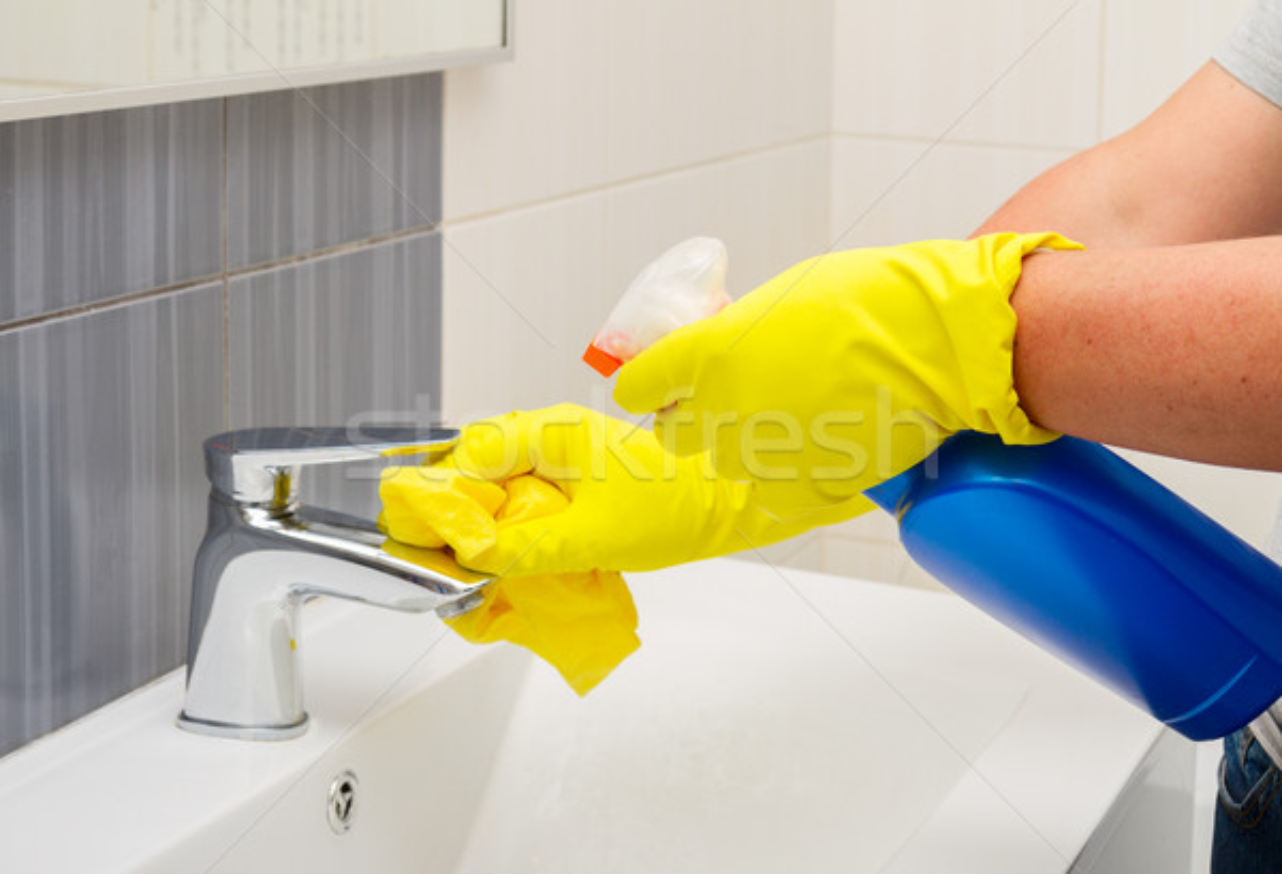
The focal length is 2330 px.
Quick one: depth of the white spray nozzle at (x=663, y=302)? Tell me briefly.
1.101 meters, roughly.
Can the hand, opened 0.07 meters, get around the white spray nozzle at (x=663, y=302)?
yes
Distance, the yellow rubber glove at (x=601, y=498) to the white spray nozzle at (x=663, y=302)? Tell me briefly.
roughly 0.125 meters
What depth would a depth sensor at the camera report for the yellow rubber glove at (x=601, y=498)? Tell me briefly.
Around 1.177 meters.
